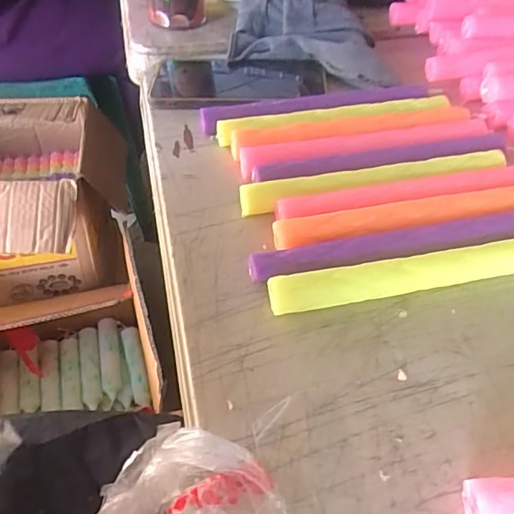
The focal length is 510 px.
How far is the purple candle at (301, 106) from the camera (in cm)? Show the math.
Edges: (201, 123), (428, 90)
True size ≈ 19.5 cm
Apparent size = sqrt((428 - 201)^2 + (123 - 90)^2) = 229 px
Depth = focal length * true size / apparent size = 510 * 19.5 / 229 = 43.4 cm
